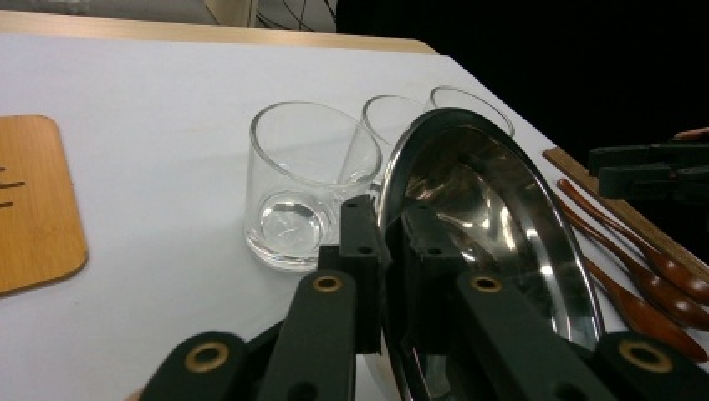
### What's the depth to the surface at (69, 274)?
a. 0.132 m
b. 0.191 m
b.

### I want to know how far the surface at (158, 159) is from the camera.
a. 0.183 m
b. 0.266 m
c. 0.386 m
b.

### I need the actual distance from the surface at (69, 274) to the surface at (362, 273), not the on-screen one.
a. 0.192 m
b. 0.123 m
a.

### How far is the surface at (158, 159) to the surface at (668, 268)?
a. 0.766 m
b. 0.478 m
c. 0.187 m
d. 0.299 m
b.

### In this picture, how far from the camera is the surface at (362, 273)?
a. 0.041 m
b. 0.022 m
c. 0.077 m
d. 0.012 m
c.

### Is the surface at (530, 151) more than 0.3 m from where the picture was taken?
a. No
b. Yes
b.

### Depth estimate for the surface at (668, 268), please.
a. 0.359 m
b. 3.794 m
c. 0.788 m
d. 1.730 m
a.

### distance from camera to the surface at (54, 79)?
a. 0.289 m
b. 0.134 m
a.

